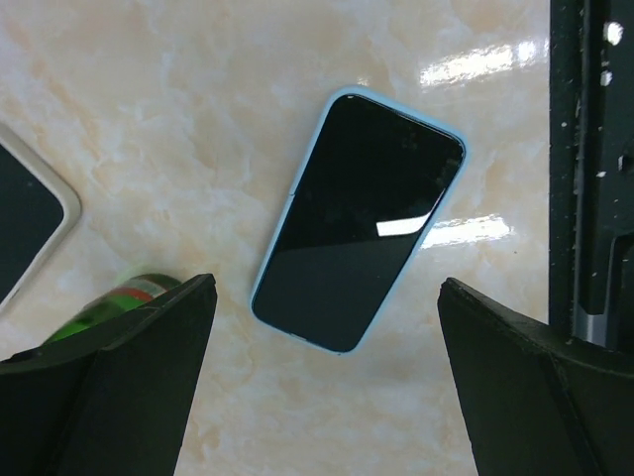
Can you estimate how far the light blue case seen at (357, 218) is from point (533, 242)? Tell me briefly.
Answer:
approx 9.8 centimetres
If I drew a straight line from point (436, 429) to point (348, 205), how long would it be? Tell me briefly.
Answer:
approx 18.2 centimetres
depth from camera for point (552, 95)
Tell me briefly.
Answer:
18.2 centimetres or so.
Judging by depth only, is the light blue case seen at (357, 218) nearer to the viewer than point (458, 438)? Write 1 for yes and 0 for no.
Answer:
1
